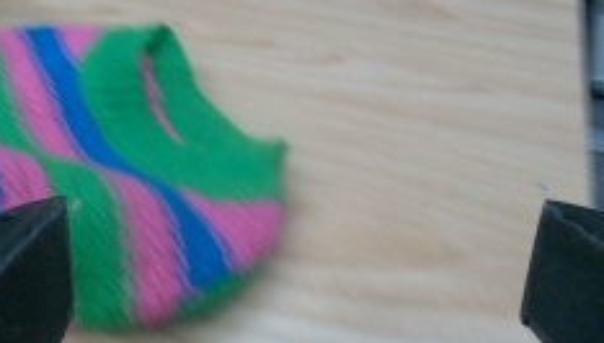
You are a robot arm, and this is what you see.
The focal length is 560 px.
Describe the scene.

A fuzzy knitted item with green, pink and blue stripes lies on a light wood-grain surface, toward the left. Dark gripper fingers show at the lower left and right edges. The image is somewhat blurry.

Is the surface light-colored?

Yes, it's light wood-grain.

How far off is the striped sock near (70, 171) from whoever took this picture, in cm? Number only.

15.3

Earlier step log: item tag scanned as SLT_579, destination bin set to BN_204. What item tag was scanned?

The scanned item tag was SLT_579.

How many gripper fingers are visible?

Two gripper fingers.

